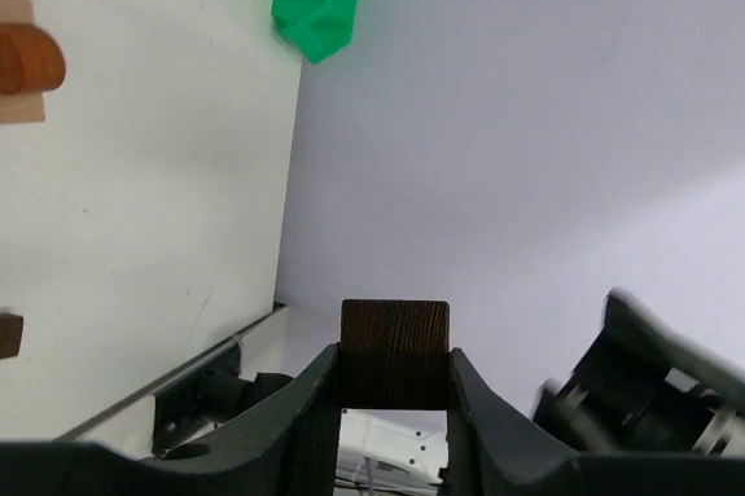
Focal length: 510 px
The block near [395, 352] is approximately 2.9 cm in width.
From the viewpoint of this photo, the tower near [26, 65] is 27.0 cm away.
